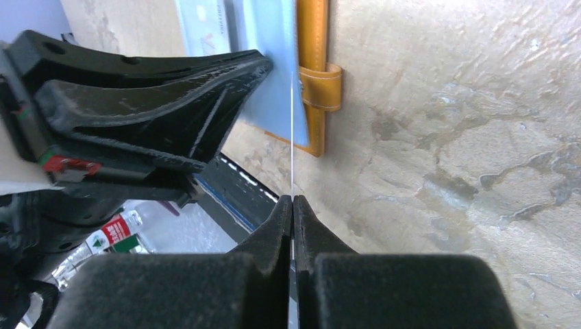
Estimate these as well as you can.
Which one's nearer, the spot at (266, 143) or the spot at (378, 28)?
Answer: the spot at (378, 28)
Check if the spot at (10, 169) is closer to camera than the spot at (334, 162).
Answer: yes
Quick one: depth of the spot at (516, 119)? Roughly is fine.
Answer: 5 inches
Which is nearer in depth, the spot at (67, 240) or the spot at (449, 300)?
Answer: the spot at (449, 300)
Give the 3D distance separating the spot at (10, 169) and the spot at (378, 28). Roughly is fine.
Answer: 6 inches
Please give distance of the spot at (449, 300) from the spot at (67, 240). Roughly is fine.
Answer: 8 inches
